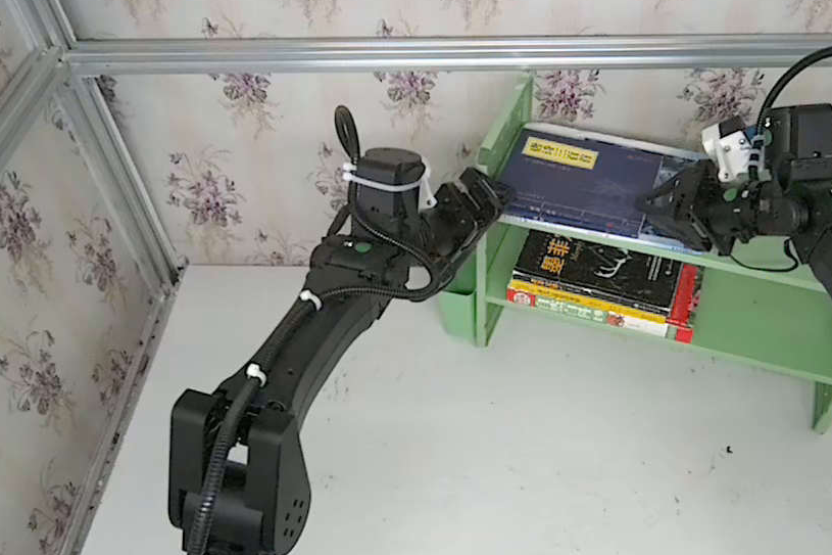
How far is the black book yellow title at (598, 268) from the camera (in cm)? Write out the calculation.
Real span ≈ 21.7 cm
Edges: (517, 252), (679, 285)
Apparent span = √((679 − 517)² + (285 − 252)²) = 165 px
Focal length ≈ 750 px
Distance from the camera = focal length × real span / apparent span = 750 × 21.7 / 165 = 98.6 cm
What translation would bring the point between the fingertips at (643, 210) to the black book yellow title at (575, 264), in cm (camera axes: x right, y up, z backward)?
-7.0, -5.3, -11.1
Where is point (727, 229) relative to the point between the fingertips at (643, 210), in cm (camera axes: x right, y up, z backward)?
7.0, -3.7, 9.5
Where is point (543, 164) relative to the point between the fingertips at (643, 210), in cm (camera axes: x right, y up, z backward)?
-11.5, 6.8, -5.9
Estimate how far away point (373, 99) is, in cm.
108.6
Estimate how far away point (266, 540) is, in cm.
56.7
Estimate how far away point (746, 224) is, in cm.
77.0
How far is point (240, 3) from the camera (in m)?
0.992
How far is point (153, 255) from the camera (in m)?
1.199
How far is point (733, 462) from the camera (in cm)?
101.6
